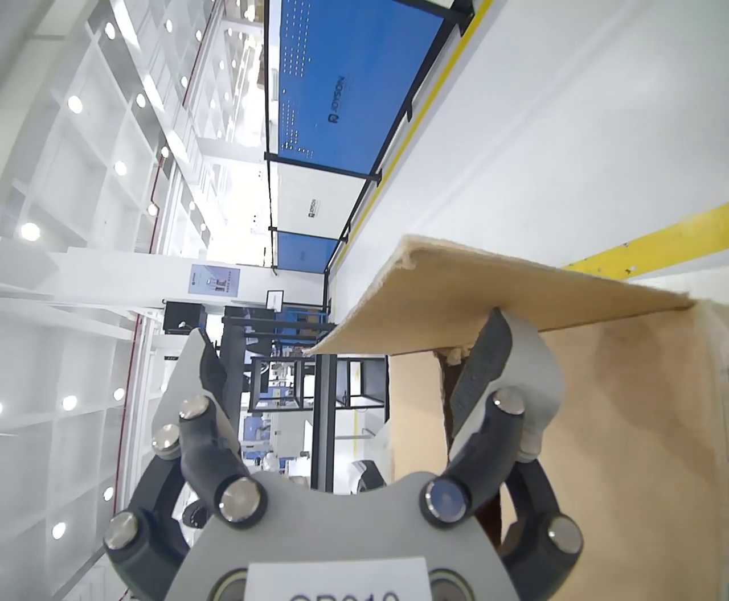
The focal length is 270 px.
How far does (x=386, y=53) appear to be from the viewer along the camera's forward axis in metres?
1.75

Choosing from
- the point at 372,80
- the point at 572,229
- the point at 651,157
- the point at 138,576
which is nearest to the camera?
the point at 138,576

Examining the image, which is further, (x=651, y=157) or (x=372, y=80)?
(x=372, y=80)

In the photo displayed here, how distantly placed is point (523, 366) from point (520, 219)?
124.8cm

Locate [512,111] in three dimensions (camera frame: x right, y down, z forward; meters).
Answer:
(0.696, -0.862, 1.189)

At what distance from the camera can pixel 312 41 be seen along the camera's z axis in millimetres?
1660

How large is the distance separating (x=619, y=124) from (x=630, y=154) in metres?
0.11

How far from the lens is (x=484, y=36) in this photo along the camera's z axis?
1.41m

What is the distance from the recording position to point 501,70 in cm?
126.5

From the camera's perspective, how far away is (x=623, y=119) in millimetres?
734

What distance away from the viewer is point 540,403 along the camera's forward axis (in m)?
0.07

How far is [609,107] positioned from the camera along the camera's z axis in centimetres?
77.7

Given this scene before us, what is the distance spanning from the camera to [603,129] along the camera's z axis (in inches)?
31.20

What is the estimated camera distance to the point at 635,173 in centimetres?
70.2

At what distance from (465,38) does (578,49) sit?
1.02 meters

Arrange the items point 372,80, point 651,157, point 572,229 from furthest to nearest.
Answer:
1. point 372,80
2. point 572,229
3. point 651,157

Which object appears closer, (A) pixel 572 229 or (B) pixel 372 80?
(A) pixel 572 229

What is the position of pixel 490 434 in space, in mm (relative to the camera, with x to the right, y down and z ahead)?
(32, 32, 66)

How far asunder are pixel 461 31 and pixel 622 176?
159.0cm

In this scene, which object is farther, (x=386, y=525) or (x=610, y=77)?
(x=610, y=77)

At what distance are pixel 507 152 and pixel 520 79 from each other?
0.33 metres

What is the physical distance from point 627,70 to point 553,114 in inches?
10.74

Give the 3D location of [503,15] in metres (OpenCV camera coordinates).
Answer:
(0.739, -1.460, 1.260)
